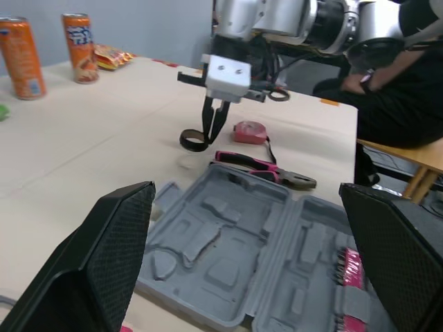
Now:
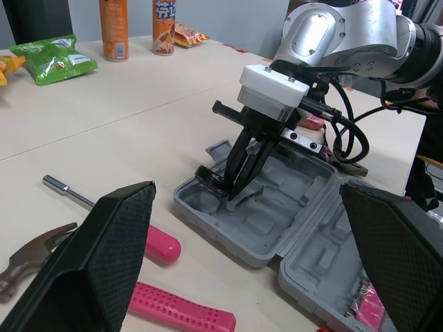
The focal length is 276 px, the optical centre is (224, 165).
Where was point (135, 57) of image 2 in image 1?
[55, 90]
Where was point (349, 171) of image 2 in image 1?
[299, 186]
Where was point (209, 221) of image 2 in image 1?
[166, 292]
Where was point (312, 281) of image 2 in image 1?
[288, 330]
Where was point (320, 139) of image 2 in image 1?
[266, 154]
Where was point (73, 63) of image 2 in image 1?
out of view
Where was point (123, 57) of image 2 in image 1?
[40, 94]
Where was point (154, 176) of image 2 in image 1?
hidden
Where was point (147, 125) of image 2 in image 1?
[80, 176]
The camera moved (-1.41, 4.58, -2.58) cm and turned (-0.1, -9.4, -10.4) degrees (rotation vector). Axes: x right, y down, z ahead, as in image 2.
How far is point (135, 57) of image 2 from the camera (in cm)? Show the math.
Match in image 1: (55, 90)
Lens distortion: small
Corrected for the turn = (55, 90) rotated by (0.1, 9.4, 10.4) degrees = (126, 72)
Parallax in y = 72 - 57 = 15 px
Pixels from centre = 72 - 165 = -93 px
Depth = (focal length * move down - pixels from centre * move ahead) / parallax = (276 * 4.58 - (-93) * (-2.58)) / 15 = (1264.08 - 239.94) / 15 = 1024.14 / 15 = 68.3 cm
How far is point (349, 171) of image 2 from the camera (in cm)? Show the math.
Match in image 1: (299, 186)
Lens distortion: small
Corrected for the turn = (299, 186) rotated by (0.1, 9.4, 10.4) degrees = (345, 205)
Parallax in y = 205 - 171 = 34 px
Pixels from centre = 205 - 165 = 40 px
Depth = (focal length * move down - pixels from centre * move ahead) / parallax = (276 * 4.58 - 40 * (-2.58)) / 34 = (1264.08 - (-103.2)) / 34 = 1367.28 / 34 = 40.2 cm
